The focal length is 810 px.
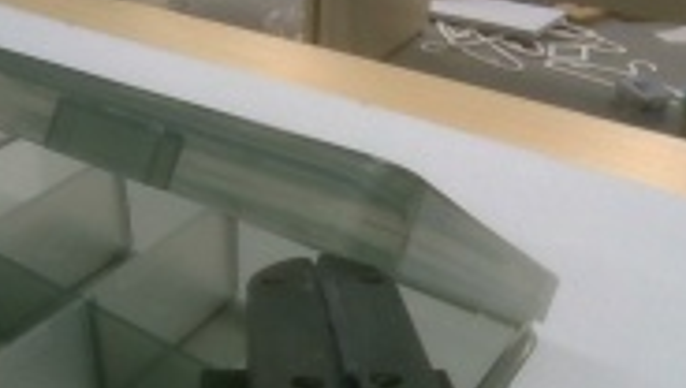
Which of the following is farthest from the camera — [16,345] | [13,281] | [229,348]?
[229,348]

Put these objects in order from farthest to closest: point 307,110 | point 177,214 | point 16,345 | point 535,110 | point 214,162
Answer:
point 535,110
point 307,110
point 177,214
point 16,345
point 214,162

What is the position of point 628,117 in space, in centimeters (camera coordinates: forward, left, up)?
(197.0, -64.4, 16.9)

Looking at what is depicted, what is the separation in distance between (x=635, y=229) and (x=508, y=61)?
1.954 metres

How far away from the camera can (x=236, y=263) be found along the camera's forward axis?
25.7cm

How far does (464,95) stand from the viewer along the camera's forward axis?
1.549ft

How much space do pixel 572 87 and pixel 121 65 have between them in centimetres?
180.8

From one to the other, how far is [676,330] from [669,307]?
1.2 centimetres

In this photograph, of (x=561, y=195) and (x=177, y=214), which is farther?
(x=561, y=195)

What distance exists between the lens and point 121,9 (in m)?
0.568

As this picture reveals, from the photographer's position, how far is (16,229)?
236mm

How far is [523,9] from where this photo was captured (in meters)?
2.522

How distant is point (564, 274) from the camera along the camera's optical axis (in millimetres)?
300

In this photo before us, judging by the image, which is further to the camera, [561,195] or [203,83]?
[203,83]

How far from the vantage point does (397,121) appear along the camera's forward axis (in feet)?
1.286

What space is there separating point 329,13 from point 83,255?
1648 mm

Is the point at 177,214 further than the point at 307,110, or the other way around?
the point at 307,110

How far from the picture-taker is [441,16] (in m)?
2.485

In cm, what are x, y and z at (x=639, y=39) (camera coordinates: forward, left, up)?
(240.0, -80.7, 42.0)

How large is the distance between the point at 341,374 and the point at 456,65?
214.8 centimetres

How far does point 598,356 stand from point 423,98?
23.2cm

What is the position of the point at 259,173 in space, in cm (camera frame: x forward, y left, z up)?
(8.9, 0.9, 0.2)

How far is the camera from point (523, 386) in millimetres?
249
